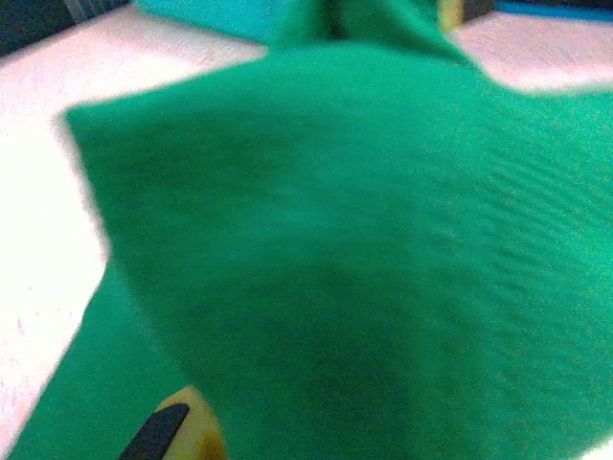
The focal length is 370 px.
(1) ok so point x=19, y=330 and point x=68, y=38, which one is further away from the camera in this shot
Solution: point x=68, y=38
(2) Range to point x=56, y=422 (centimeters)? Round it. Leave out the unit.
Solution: 17
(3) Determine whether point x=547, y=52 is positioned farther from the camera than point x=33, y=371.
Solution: Yes
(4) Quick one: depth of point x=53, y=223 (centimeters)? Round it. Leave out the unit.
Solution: 27
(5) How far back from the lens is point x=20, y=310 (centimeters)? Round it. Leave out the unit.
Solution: 22
